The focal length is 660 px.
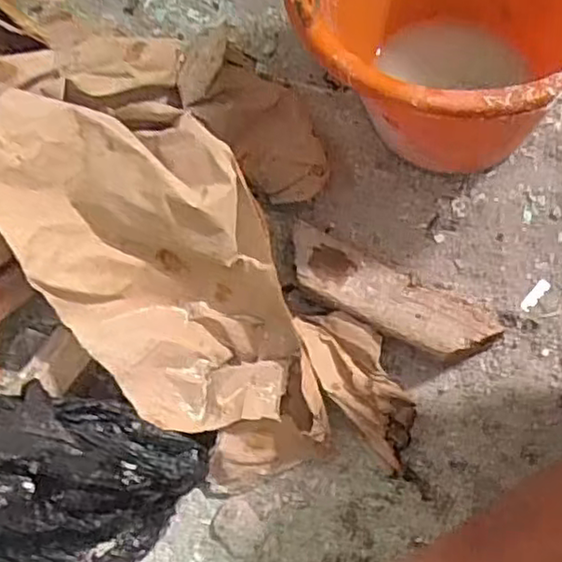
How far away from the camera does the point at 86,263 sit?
50.7cm

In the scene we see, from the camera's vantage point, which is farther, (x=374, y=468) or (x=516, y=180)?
(x=516, y=180)

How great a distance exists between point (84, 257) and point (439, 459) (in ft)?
1.010

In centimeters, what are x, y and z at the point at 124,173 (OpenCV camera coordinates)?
(-10.1, -6.9, 48.5)

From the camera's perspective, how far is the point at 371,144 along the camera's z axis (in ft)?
2.029

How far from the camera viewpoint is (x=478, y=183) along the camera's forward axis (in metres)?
0.582

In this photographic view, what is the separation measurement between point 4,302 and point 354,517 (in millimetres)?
303

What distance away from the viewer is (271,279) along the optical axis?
1.628 feet

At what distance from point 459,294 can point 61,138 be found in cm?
31.6

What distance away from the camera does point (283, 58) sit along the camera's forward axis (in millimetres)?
666

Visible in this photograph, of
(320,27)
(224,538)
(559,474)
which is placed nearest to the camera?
(559,474)

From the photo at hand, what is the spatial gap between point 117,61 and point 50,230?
0.512 ft

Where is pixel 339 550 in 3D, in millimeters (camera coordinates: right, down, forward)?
(45, 211, 499)

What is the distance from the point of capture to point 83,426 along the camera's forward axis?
0.480 metres

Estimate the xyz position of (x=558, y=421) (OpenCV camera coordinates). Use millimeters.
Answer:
(226, 115, 502)

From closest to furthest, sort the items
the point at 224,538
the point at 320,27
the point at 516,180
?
the point at 320,27 < the point at 224,538 < the point at 516,180

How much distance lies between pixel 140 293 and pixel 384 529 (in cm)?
26.0

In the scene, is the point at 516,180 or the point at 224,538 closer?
the point at 224,538

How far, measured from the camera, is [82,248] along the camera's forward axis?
1.669 ft

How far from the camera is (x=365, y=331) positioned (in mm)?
530

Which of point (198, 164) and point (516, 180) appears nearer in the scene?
point (198, 164)

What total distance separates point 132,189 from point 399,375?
0.250 meters

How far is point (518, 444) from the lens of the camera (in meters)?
0.505
